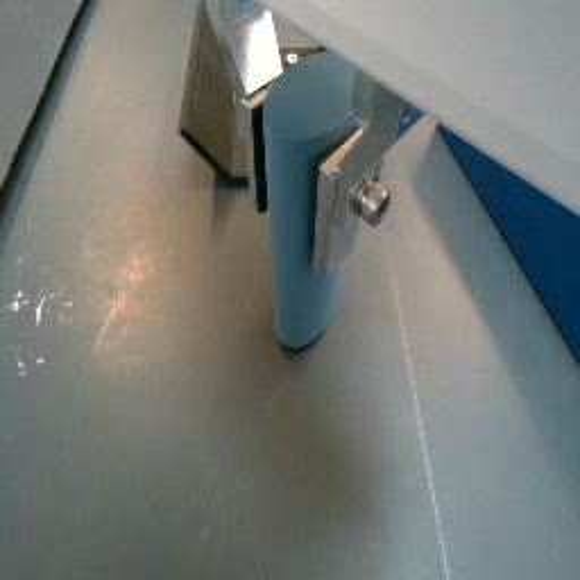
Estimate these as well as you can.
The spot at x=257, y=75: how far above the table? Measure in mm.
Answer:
Approximately 97 mm.
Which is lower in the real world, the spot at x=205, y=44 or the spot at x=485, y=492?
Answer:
The spot at x=485, y=492.
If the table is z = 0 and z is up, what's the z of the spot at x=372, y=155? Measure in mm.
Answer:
Approximately 100 mm.
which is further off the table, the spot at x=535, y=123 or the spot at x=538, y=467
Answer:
The spot at x=535, y=123.
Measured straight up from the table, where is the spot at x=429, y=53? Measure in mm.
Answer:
Approximately 139 mm.
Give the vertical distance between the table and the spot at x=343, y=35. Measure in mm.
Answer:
Approximately 134 mm.
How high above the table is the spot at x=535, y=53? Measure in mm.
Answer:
Approximately 146 mm.
